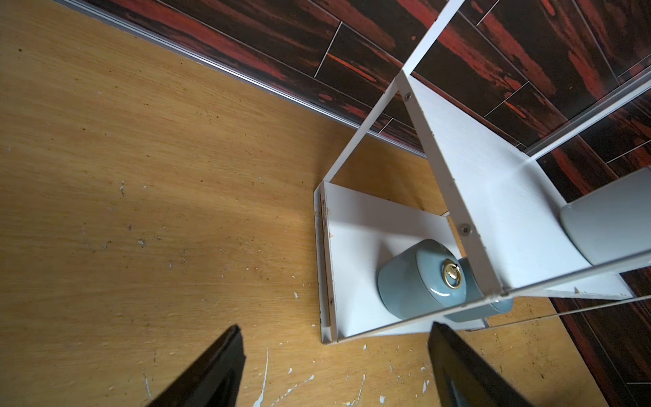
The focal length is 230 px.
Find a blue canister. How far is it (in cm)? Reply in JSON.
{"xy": [421, 282], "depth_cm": 23.5}
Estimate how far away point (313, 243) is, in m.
0.322
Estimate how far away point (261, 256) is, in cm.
27.5
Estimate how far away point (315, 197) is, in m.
0.360
